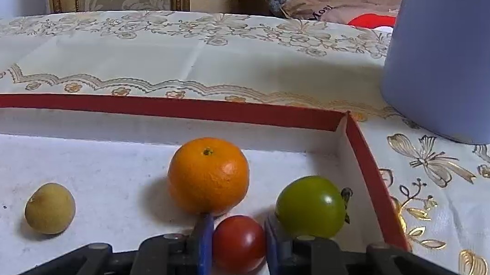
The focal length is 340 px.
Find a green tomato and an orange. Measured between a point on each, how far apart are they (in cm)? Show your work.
Green tomato: at (310, 207), depth ≈ 15.8 cm
Orange: at (207, 172), depth ≈ 16.6 cm
Gap across the image ≈ 5.2 cm
Depth gap = 16.6 - 15.8 = 0.8 cm
Distance = sqrt(gap across the image^2 + depth gap^2) = sqrt(5.2^2 + 0.8^2) = 5.3 cm
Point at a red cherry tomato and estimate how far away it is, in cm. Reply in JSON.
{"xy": [238, 240], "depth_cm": 12.5}
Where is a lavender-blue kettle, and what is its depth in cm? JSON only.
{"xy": [461, 51], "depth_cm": 23.7}
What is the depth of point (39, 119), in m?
0.223
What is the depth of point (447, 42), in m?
0.244
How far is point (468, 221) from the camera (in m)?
0.184
